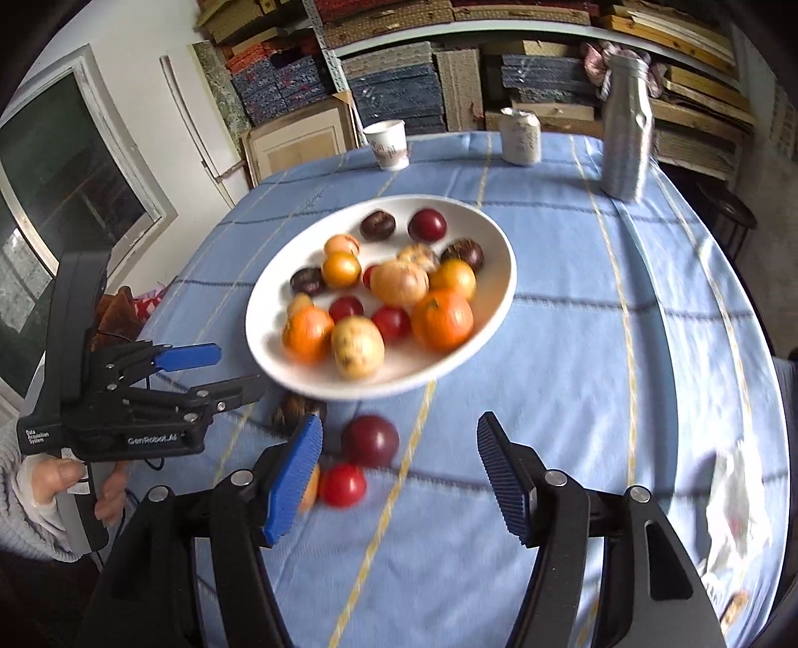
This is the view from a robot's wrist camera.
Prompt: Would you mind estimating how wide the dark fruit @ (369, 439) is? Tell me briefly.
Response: I'd put it at 0.037 m.

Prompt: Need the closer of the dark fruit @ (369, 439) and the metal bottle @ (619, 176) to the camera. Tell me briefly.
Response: The nearer one is the dark fruit.

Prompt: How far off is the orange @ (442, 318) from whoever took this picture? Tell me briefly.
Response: The camera is 0.205 m from the orange @ (442, 318).

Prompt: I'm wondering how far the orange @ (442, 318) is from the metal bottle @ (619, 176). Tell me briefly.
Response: They're about 0.345 m apart.

